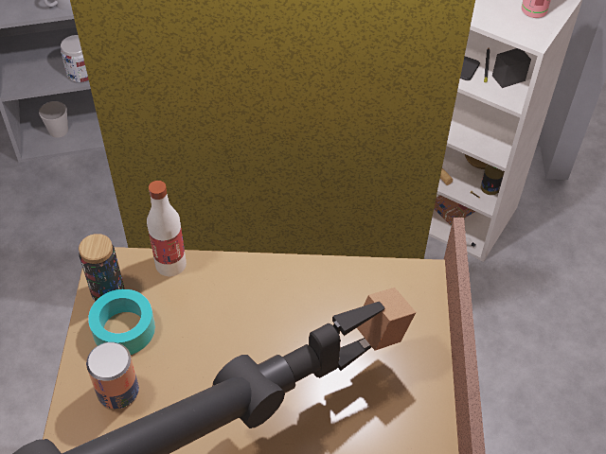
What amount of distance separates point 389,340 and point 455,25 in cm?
58.9

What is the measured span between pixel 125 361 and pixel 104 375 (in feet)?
0.131

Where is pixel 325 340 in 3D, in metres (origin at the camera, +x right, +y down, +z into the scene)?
(0.036, 0.183, 1.441)

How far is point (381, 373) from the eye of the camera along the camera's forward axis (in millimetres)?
1616

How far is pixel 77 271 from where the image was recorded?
2570mm

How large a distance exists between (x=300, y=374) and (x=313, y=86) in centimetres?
60.9

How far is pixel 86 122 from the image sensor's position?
2.919 metres

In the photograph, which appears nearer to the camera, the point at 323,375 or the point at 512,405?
the point at 323,375

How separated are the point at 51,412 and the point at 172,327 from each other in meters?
0.261

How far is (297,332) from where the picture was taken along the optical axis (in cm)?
166.6

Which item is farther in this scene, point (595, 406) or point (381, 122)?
point (595, 406)

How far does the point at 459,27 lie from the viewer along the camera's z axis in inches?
64.84

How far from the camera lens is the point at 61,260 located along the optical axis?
259.4 cm

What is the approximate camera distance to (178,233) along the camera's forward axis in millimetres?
1660

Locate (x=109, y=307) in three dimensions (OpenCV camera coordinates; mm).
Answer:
(-357, 149, 1658)

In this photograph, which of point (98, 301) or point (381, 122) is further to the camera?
point (381, 122)

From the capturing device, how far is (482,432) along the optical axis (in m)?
1.417
